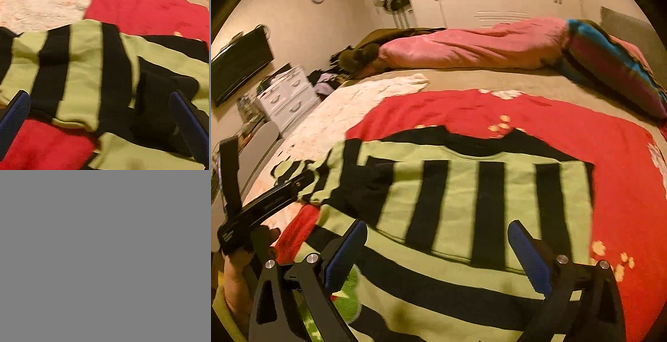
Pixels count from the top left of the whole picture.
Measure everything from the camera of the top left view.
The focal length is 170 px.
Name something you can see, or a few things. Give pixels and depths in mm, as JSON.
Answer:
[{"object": "red blanket", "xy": [154, 7], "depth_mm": 328}, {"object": "black cuff", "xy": [157, 91], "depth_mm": 196}]

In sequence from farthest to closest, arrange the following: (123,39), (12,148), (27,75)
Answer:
(123,39), (27,75), (12,148)

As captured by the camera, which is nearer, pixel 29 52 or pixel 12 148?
pixel 12 148

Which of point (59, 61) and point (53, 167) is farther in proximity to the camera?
point (59, 61)

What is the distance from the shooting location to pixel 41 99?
0.183 metres

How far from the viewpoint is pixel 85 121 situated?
17.0 centimetres

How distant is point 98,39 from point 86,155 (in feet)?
0.485

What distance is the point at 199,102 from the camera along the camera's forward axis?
223mm

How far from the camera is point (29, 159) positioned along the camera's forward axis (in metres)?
0.152

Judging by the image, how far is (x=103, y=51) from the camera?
0.744 ft

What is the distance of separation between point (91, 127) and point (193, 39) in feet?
0.807

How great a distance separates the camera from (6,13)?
0.275 m

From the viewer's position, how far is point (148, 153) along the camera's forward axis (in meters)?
0.176

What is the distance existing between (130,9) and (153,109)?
0.205 metres

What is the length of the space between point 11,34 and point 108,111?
17.9 cm

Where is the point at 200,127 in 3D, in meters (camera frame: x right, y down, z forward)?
(0.047, 0.024, 0.075)

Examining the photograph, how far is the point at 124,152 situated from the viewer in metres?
0.173

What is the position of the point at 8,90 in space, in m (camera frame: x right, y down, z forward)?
(-0.116, 0.012, 0.187)
